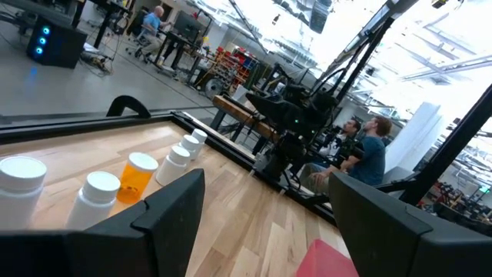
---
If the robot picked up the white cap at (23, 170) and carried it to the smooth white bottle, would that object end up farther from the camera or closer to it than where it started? Farther
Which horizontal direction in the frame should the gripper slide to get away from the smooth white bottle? Right
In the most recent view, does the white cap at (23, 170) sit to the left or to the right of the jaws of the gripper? Left
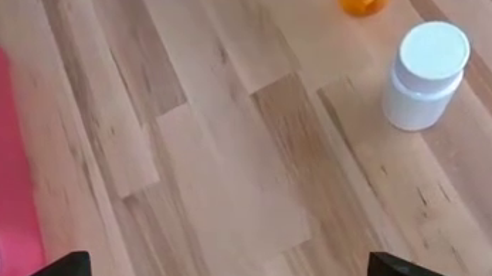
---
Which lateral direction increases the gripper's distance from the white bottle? Left
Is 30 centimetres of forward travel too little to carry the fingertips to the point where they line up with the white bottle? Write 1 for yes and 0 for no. 0
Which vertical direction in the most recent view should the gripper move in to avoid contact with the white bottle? Down
